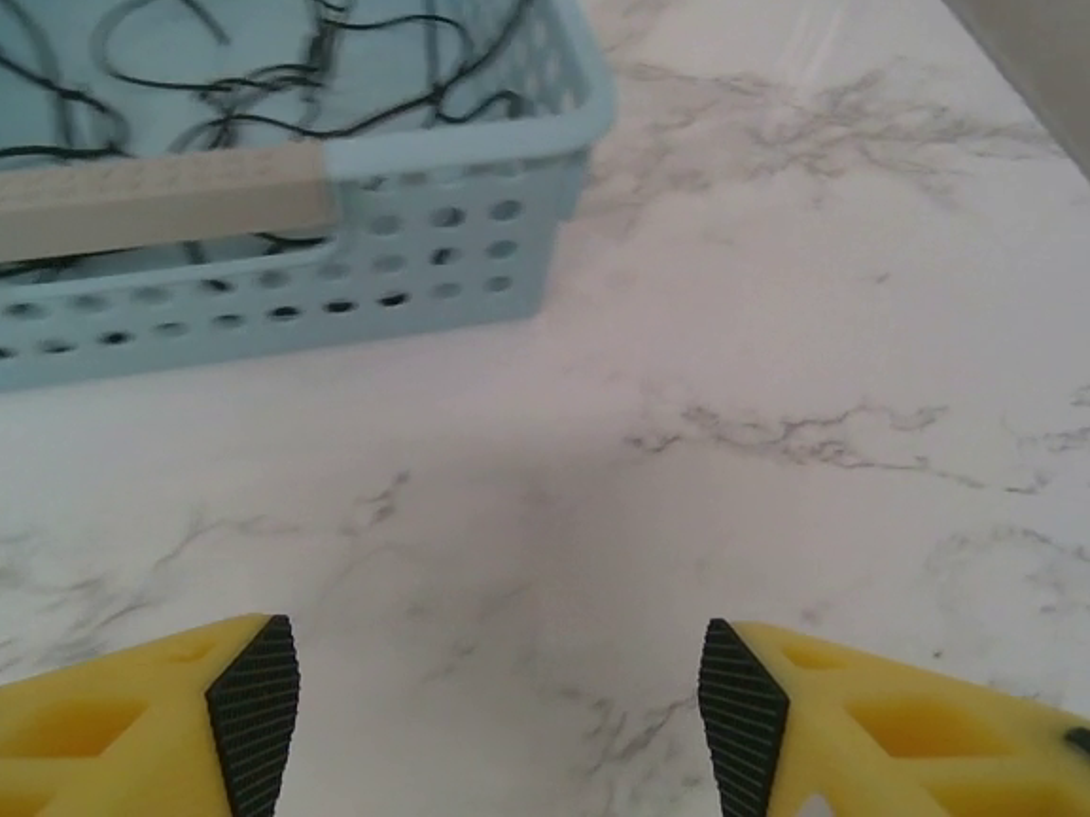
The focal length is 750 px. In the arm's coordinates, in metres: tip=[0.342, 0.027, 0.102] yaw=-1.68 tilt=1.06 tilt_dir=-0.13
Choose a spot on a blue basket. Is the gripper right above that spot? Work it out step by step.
Blue basket: pixel (451, 212)
Where the gripper would land: (486, 752)
Offset right in the image ~ -0.011 m
Offset up in the image ~ 0.108 m
Image right, in the arm's axes = (cos(yaw), sin(yaw)) = (cos(-1.68), sin(-1.68)) = (-0.109, -0.994)
Image up, in the arm's axes = (-sin(yaw), cos(yaw)) = (0.994, -0.109)
Move = offset right * image right + offset up * image up = -0.011 * (-0.109, -0.994) + 0.108 * (0.994, -0.109) = (0.109, -0.001) m
Target = tip + move = (0.342, 0.027) + (0.109, -0.001) = (0.451, 0.026) m
Length of the move = sqrt(0.109**2 + (-0.001)**2) = 0.109 m
Lined up (within 0.02 m)? 0.109 >= 0.02, so no
